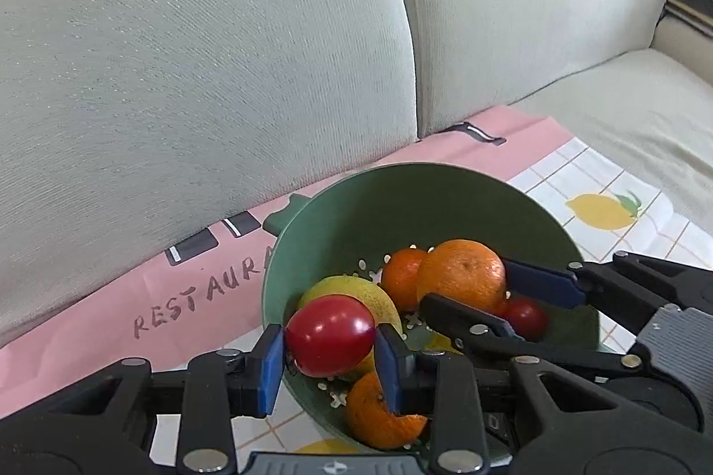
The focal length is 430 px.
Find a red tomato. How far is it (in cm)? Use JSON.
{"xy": [330, 335], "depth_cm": 13.9}
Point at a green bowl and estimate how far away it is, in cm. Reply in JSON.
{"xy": [378, 212], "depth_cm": 30.4}
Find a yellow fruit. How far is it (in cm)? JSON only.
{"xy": [601, 212], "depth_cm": 35.9}
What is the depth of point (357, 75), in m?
0.394
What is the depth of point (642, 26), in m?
0.667
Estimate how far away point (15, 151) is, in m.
0.259
